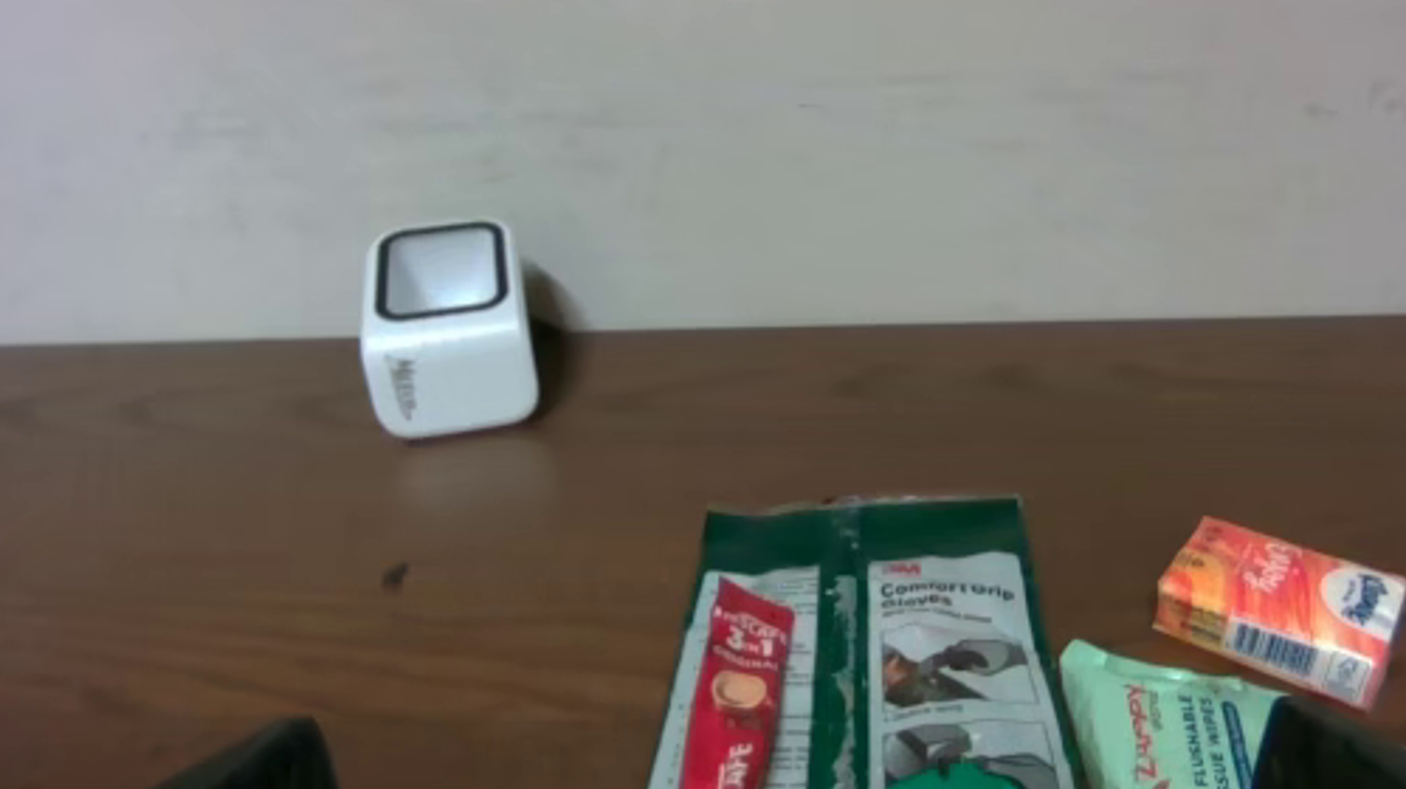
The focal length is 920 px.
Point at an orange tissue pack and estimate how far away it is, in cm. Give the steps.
Position in the image: (1266, 601)
Edges: (1259, 667), (1299, 547)
Size in pixels = √((1299 − 1259)² + (667 − 547)²) = 126 px
True size ≈ 4.8 cm
Depth = focal length × true size / size in pixels = 920 × 4.8 / 126 = 35.0 cm
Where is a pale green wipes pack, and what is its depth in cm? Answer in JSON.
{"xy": [1170, 722], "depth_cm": 27.2}
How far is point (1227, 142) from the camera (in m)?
0.544
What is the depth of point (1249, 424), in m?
0.483
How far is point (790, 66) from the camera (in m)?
0.537
